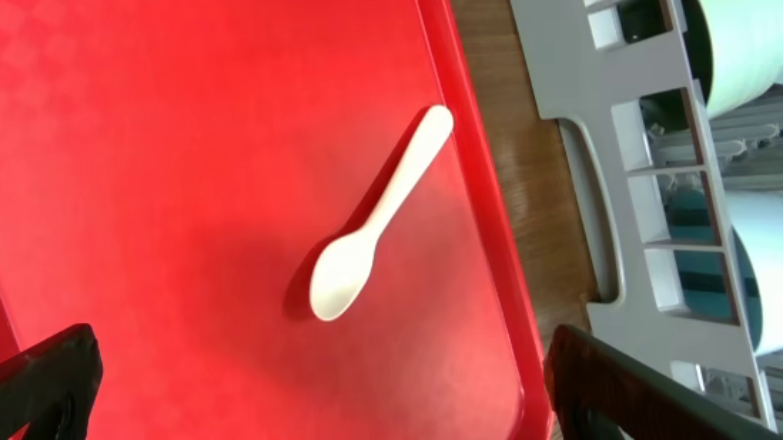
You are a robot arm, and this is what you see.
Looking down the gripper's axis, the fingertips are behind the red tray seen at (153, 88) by 160 mm.
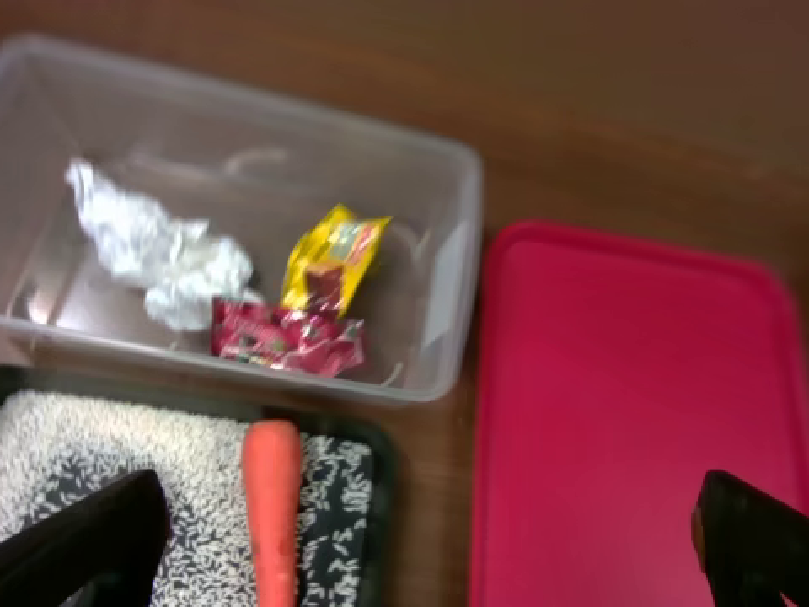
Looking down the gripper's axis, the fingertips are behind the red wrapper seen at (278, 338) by 261 mm.
